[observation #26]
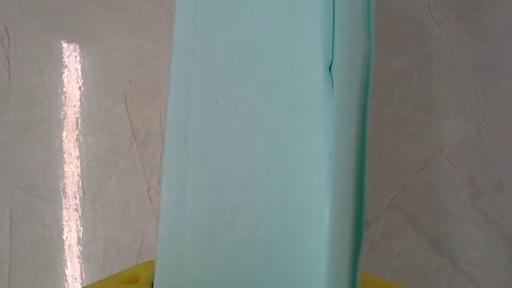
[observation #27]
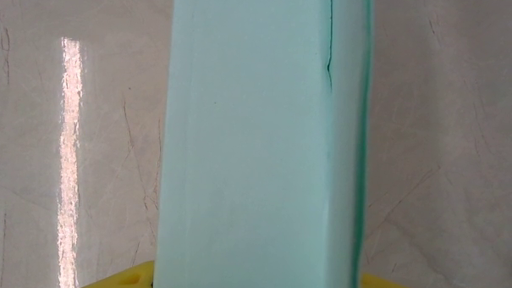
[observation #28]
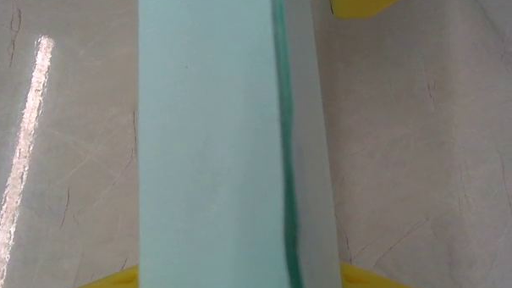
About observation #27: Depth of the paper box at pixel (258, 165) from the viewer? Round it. It's roughly 3 inches from the lens.
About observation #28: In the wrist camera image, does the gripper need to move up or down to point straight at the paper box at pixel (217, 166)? In the picture, up.
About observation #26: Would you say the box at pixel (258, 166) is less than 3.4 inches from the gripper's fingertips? yep
